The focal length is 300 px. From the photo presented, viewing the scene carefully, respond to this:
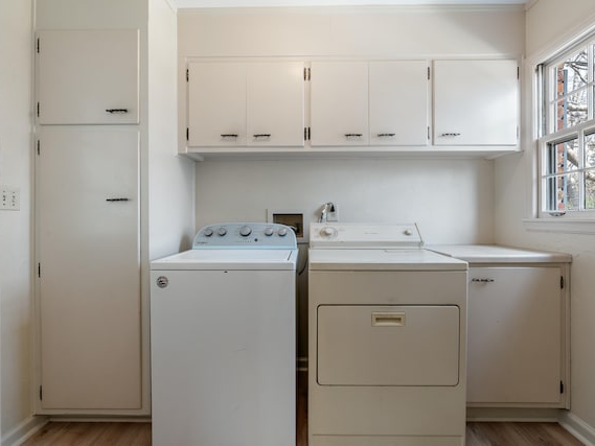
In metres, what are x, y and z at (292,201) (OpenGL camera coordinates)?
(-0.04, 0.16, -2.19)

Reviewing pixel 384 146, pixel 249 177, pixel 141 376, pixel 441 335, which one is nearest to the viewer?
pixel 441 335

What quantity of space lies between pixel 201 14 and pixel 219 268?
5.36 ft

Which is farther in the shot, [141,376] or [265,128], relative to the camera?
[265,128]

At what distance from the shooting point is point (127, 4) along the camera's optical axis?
5.07ft

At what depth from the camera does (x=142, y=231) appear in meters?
1.57

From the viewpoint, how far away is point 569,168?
170 centimetres

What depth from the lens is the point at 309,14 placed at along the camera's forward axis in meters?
1.88

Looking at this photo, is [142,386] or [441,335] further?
[142,386]

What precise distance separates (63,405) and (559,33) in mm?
3343

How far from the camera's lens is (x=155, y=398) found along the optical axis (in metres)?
1.36

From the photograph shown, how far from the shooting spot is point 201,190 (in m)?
2.22

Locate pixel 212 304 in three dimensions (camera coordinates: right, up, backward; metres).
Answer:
(-0.38, -0.37, -1.34)

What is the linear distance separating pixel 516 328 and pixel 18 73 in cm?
286

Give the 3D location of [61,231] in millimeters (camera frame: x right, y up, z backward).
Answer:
(-1220, -44, -1571)

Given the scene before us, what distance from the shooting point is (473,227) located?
85.5 inches

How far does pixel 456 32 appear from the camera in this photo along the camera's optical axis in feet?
6.05

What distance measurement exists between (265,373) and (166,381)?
445 mm

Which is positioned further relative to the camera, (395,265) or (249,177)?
(249,177)

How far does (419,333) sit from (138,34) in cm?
201

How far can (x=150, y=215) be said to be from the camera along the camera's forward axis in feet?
5.18

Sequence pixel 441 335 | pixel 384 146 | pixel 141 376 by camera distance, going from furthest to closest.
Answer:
pixel 384 146
pixel 141 376
pixel 441 335

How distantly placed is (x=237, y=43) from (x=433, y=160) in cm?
155
